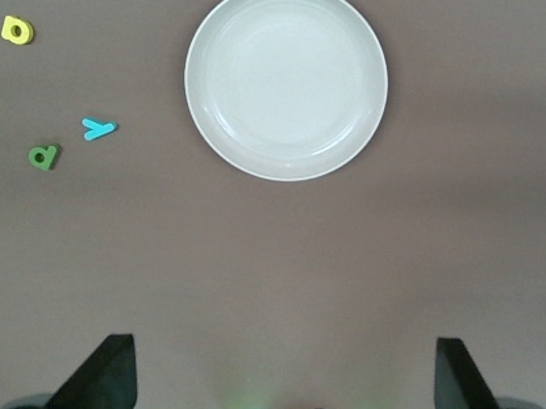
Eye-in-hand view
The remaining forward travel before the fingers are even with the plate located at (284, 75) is 14.4 inches.
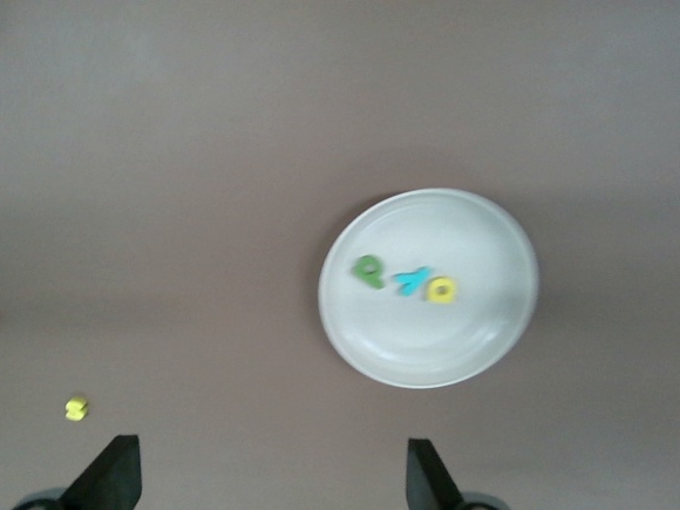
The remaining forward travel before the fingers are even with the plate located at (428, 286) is 11.0 inches.
